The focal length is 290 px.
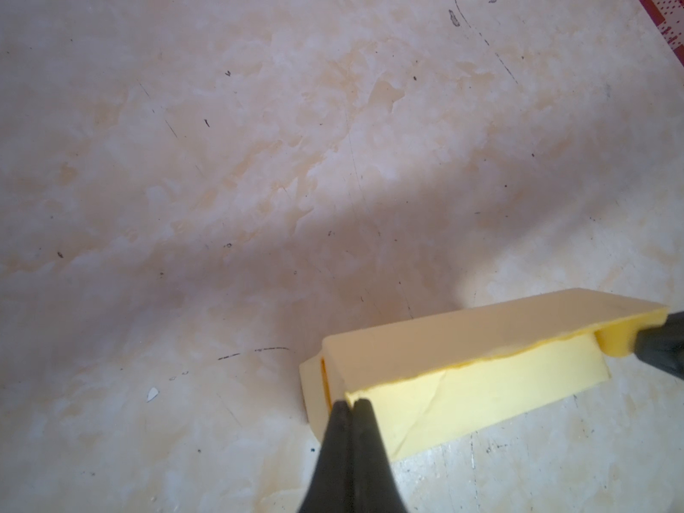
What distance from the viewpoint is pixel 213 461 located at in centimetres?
18.9

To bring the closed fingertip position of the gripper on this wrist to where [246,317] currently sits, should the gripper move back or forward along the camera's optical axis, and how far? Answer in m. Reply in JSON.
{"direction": "forward", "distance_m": 0.115}

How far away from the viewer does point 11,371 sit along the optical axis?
0.576ft

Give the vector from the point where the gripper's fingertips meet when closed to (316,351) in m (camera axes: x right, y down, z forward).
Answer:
(-0.021, 0.016, 0.122)

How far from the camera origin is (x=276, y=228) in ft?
0.75

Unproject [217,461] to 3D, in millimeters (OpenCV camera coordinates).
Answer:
(-79, 122, 189)

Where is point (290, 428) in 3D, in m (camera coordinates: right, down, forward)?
(-0.035, 0.111, 0.202)

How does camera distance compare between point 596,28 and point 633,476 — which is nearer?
point 633,476

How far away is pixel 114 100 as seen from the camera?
21.9cm

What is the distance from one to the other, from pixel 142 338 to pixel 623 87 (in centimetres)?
60.7

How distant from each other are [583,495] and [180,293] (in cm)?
36.3

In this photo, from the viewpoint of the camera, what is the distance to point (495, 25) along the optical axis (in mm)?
340

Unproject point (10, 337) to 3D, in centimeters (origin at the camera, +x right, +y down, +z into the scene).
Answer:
(-19.5, 4.4, 17.8)

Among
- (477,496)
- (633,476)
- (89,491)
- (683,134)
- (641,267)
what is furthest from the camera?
(683,134)

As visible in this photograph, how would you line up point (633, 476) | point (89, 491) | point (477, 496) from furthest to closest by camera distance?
point (633, 476) > point (477, 496) > point (89, 491)

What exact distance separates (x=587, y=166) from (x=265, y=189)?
0.36 metres

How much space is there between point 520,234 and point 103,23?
15.61 inches

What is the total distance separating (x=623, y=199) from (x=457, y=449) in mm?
337

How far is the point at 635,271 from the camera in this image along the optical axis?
312 mm

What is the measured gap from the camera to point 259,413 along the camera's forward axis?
0.20m

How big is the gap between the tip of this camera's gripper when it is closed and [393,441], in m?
0.04

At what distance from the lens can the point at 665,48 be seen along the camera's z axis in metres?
0.43

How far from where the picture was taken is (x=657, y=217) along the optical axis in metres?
0.34

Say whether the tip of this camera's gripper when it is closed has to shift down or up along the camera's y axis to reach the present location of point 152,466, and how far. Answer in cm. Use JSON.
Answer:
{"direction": "down", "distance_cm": 6.9}

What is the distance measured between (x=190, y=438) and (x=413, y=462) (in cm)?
15.6

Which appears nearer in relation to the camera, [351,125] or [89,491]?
[89,491]

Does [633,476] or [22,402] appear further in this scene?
[633,476]
